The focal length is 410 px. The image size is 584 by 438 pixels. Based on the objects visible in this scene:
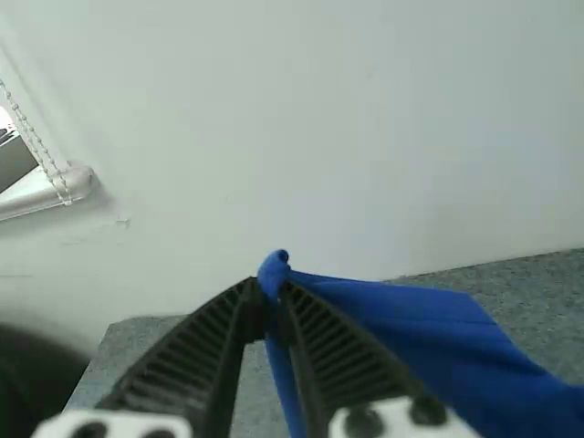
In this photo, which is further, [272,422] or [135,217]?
[135,217]

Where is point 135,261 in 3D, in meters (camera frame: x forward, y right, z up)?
(0.592, -0.222, -0.060)

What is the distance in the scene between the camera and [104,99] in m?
0.461

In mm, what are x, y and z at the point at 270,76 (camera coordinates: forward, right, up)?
(441, -21, 154)

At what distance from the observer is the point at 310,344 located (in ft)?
0.335

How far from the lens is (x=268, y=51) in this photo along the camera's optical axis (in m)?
0.428

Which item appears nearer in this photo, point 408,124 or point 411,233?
point 408,124

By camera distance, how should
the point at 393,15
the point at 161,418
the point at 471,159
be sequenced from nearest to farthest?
the point at 161,418, the point at 393,15, the point at 471,159

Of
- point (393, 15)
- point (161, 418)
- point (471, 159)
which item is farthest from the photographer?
point (471, 159)

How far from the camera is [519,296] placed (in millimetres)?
501

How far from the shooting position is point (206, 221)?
1.802 feet

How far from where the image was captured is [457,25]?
40.9 centimetres

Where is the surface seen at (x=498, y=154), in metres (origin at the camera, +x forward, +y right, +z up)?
(0.479, 0.241, 0.075)

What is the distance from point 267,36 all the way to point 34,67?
257 mm

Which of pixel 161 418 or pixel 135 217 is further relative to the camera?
pixel 135 217

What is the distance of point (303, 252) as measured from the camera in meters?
0.573

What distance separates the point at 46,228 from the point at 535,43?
0.629m

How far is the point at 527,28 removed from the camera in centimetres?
40.9

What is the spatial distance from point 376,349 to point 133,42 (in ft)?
1.428

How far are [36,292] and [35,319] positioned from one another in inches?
2.61

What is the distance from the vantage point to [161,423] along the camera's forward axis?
72 millimetres

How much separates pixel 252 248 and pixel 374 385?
19.32 inches

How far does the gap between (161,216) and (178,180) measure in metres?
0.064
